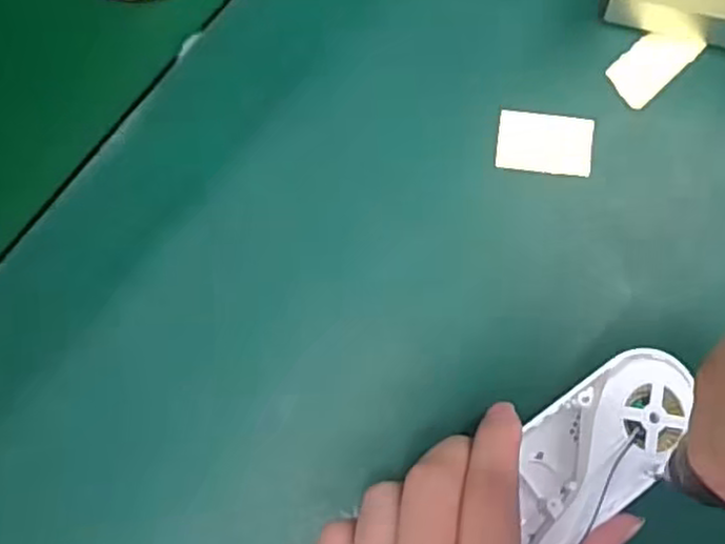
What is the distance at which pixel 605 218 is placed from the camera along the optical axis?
32.3 centimetres

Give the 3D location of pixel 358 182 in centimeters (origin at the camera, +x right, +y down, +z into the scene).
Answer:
(0.1, -3.8, 35.0)

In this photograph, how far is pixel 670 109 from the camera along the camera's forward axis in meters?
0.317

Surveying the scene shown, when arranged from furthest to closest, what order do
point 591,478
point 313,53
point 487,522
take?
point 313,53
point 591,478
point 487,522

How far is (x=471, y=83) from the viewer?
335 mm

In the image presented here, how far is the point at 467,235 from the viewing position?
0.336 m

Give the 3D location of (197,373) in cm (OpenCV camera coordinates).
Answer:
(-7.6, 5.0, 36.8)

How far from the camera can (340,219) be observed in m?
0.352

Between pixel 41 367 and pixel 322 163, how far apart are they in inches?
6.45

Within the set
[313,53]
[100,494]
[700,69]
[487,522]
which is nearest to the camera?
[487,522]

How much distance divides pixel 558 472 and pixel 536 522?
23 mm

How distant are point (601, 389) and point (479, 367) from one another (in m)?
0.061

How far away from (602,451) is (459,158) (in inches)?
5.58

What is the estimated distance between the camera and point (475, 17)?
336 millimetres

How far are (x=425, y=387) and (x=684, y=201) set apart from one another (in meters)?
0.142

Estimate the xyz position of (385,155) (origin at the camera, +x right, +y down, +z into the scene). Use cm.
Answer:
(1.4, -5.0, 34.7)

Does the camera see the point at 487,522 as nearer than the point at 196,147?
Yes

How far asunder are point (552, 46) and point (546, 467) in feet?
0.589

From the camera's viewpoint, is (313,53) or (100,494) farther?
(100,494)

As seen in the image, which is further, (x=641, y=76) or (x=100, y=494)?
(x=100, y=494)

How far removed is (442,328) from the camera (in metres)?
0.337

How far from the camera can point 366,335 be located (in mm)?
348

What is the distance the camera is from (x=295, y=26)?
35.2 cm
